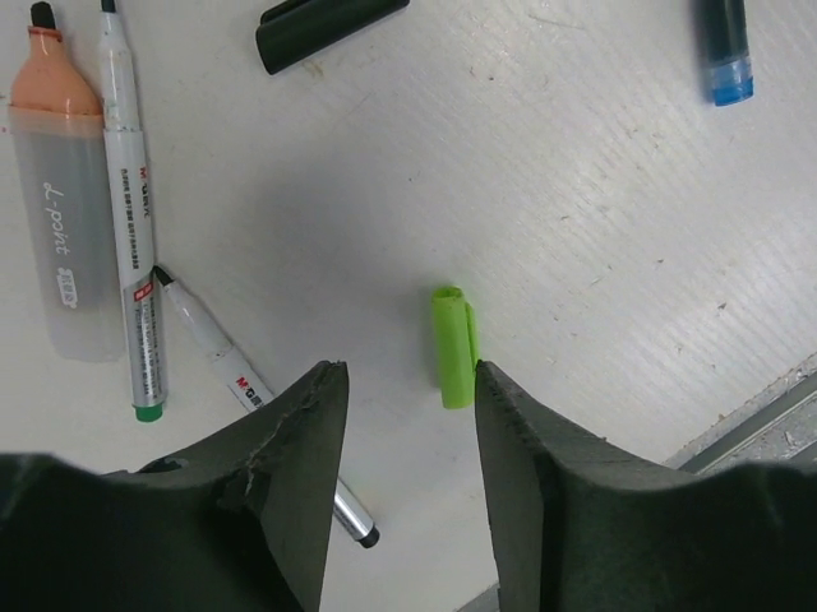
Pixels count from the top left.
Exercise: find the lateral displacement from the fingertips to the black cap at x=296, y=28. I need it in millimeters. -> 30 millimeters to the left
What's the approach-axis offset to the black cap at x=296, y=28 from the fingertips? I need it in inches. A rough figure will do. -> 2 inches
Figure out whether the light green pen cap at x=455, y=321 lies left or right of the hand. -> right
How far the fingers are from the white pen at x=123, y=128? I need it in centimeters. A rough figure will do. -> 11 centimeters
